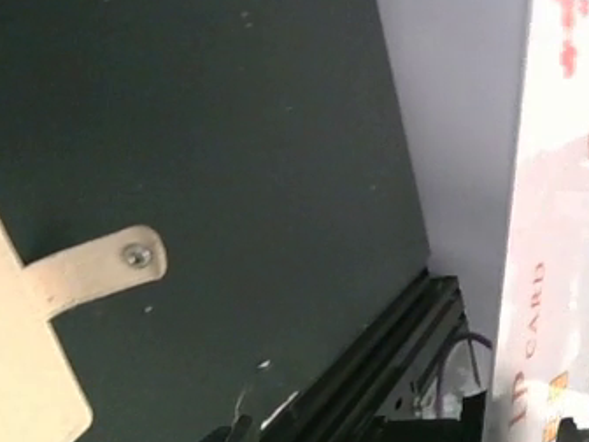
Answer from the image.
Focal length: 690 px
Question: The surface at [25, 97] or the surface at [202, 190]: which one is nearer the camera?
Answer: surface at [25, 97]

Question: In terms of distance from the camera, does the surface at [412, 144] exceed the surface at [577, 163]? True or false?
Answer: true

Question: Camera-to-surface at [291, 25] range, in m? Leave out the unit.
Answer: 0.487

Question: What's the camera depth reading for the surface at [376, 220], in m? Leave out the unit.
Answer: 0.572

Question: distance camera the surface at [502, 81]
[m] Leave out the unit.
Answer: 0.685

